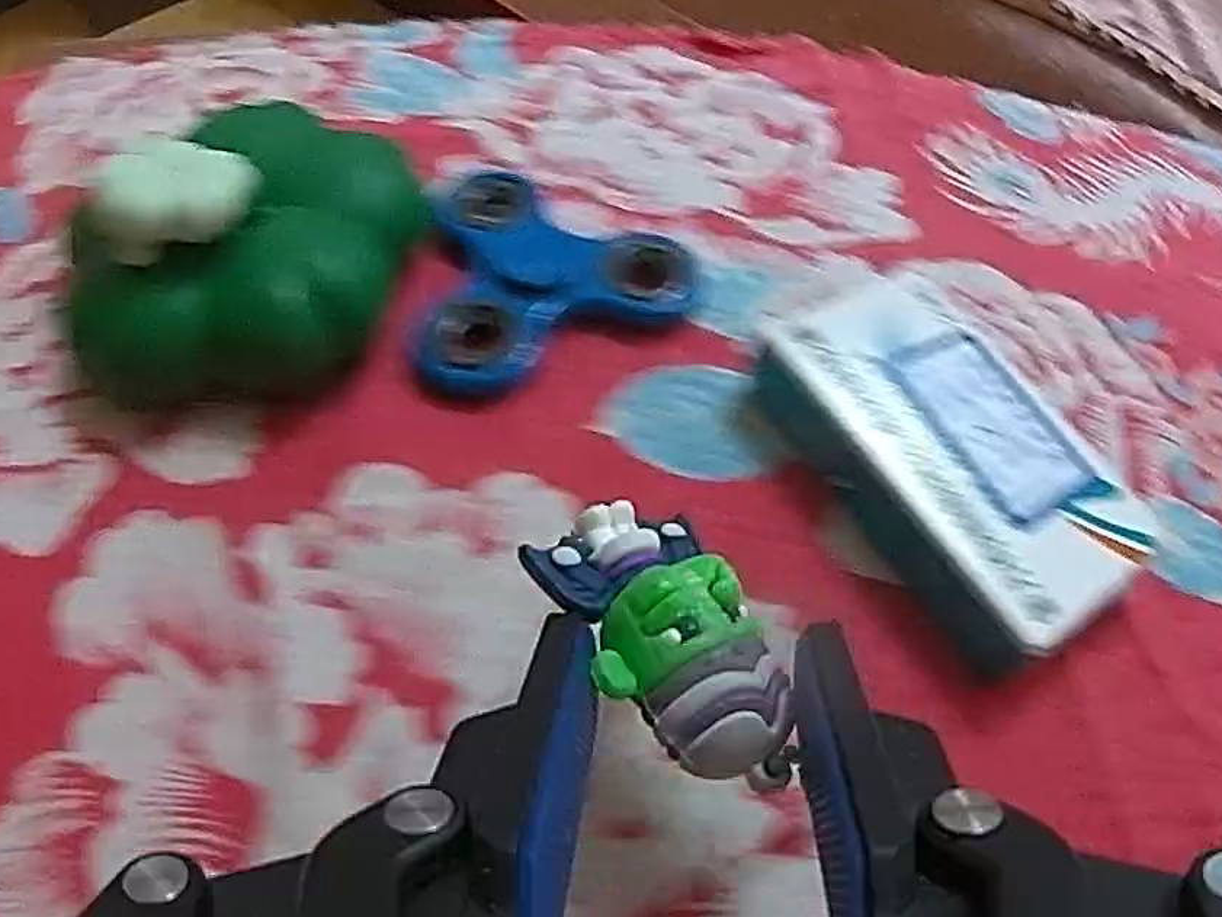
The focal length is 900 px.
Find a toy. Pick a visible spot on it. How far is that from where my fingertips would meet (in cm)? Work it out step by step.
Where the fingertips would meet: pixel (703, 648), depth ~ 13.1 cm
Toy: pixel (702, 670), depth ~ 11.4 cm
Ahead = object depth - fingertip depth = 11.4 - 13.1 = -1.7 cm
Right of the fingertips ~ 0.0 cm
Down from the fingertips ~ -0.1 cm
Straight-line distance = sqrt(ahead**2 + right**2 + down**2) = sqrt((-1.7)**2 + 0.0**2 + (-0.1)**2) = 1.7 cm
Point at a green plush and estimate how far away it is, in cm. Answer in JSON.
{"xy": [266, 310], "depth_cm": 16.7}
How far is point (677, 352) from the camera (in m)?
0.21
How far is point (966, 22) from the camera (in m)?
0.69
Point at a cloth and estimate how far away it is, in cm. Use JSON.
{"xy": [0, 637], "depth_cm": 13.3}
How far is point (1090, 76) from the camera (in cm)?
64.9
